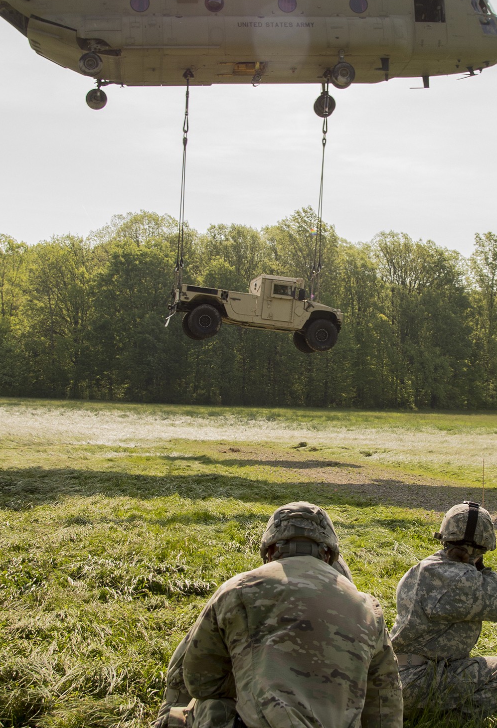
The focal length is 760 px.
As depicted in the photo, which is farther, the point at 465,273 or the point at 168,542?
the point at 465,273

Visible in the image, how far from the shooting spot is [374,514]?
1314 cm

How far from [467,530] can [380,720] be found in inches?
64.1

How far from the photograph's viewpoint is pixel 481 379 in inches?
2294

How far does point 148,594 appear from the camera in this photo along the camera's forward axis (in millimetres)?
7232

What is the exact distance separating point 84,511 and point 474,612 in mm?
7635

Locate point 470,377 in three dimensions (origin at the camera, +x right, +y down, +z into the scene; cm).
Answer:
(1733, 101, 5804)

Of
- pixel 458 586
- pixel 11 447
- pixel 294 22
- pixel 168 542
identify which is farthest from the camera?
pixel 11 447

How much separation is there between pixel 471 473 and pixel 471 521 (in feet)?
63.3

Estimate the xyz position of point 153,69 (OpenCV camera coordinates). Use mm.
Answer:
(-2124, -6701, 17063)

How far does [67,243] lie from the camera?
65303mm

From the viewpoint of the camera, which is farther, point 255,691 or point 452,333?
point 452,333

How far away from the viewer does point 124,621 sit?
6245 mm

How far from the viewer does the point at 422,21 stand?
1702 centimetres

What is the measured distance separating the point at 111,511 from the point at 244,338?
1693 inches

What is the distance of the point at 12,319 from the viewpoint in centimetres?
6043

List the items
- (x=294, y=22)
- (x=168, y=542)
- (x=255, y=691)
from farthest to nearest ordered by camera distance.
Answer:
(x=294, y=22) → (x=168, y=542) → (x=255, y=691)

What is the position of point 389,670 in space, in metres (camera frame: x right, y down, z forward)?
(0.64, 1.37, 3.42)

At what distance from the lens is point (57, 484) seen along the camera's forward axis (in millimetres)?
14420

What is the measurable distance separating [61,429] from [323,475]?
13.8 metres

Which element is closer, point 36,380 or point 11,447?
point 11,447

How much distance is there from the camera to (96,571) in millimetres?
7723

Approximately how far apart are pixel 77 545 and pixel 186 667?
5733mm
